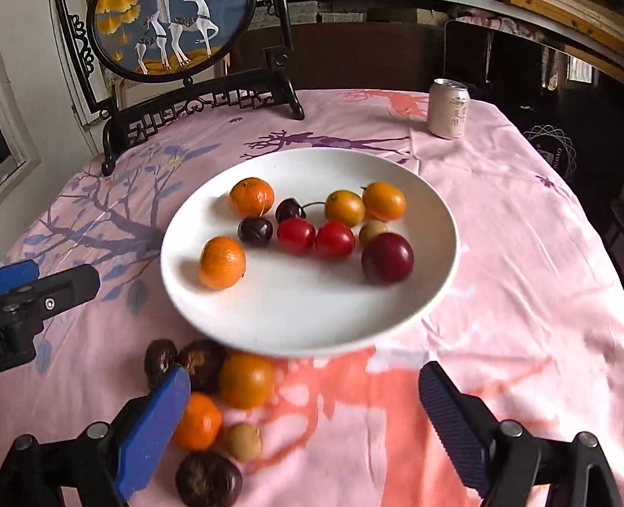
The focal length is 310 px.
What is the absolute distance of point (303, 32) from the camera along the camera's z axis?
3.199 ft

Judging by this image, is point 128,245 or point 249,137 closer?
point 128,245

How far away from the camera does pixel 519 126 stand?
1.92m

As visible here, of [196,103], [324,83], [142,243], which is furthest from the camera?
[324,83]

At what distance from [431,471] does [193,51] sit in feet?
2.13

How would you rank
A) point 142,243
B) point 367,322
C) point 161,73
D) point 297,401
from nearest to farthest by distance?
1. point 297,401
2. point 367,322
3. point 142,243
4. point 161,73

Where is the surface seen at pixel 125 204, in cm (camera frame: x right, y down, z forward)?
(-26.5, -7.5, 37.9)

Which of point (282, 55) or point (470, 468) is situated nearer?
point (470, 468)

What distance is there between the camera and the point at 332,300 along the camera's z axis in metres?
0.23

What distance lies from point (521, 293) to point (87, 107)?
66.79 inches

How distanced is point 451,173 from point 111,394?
0.42 meters

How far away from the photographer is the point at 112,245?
31.6 centimetres

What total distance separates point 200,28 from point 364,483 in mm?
647

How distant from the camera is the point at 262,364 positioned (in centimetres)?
17.6

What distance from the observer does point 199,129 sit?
527 millimetres

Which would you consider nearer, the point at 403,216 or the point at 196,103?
the point at 403,216

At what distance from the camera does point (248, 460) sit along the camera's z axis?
6.11 inches

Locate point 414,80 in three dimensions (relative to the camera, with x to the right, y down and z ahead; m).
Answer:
(0.381, -0.656, 0.977)

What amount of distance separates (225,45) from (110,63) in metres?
0.22

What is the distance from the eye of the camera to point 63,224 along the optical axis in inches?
15.03

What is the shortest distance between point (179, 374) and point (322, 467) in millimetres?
112

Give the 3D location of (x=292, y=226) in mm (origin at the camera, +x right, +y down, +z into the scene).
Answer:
(-16, -23, 256)

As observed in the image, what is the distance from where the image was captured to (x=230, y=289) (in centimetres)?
24.5
